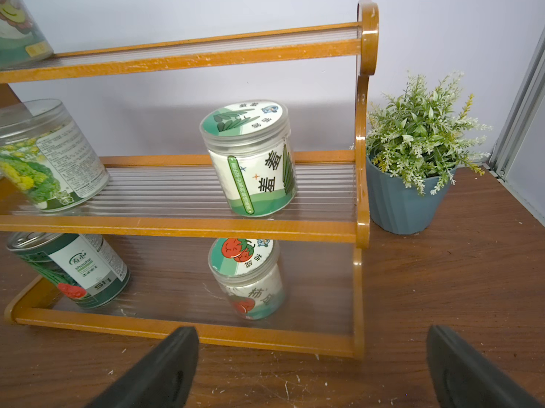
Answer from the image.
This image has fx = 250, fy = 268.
1. Locate a potted plant and estimate the distance from the camera (millimetres).
415,131, 305 millimetres
2. Estimate the extra distance from the camera to the spot at 315,309 compared with the spot at 228,232.
My estimate is 86 millimetres.
3. Estimate the camera's range to the spot at 94,6.
I'd say 439 millimetres.
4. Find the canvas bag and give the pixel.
I can't tell, because I don't see any canvas bag.
